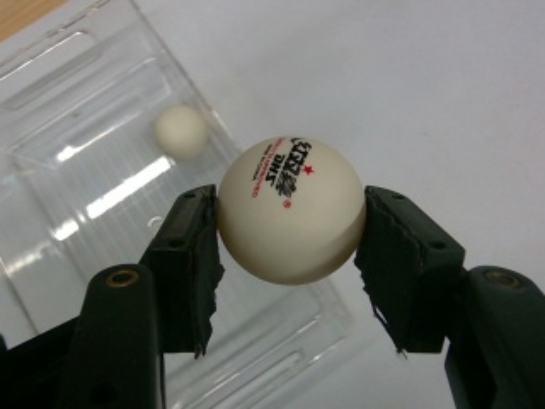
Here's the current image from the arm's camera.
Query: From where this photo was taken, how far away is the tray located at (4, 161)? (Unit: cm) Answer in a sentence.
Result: The picture puts the tray located at (4, 161) at a depth of 28.7cm.
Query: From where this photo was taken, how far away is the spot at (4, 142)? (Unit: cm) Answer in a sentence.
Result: The picture puts the spot at (4, 142) at a depth of 28.9cm.
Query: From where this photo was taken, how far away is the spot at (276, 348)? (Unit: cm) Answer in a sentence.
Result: The picture puts the spot at (276, 348) at a depth of 27.5cm.
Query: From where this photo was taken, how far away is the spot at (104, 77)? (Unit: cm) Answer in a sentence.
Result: The picture puts the spot at (104, 77) at a depth of 29.7cm.
